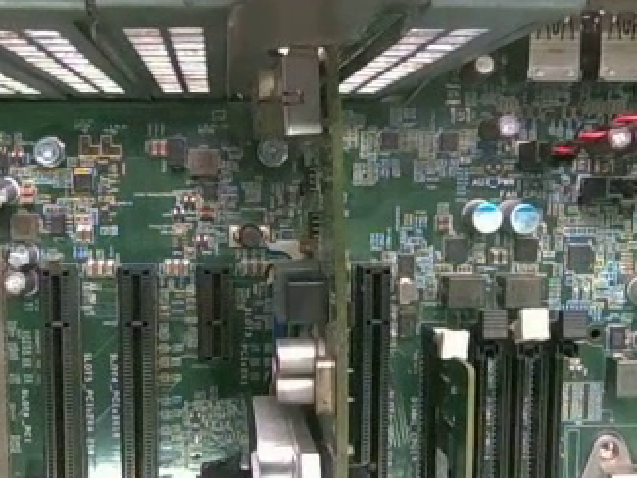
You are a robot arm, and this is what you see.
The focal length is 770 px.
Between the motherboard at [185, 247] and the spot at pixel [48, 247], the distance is four centimetres.
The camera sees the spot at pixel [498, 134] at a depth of twenty-one centimetres.
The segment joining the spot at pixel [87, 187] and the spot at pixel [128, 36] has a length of nine centimetres.
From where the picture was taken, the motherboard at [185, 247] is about twenty centimetres away.
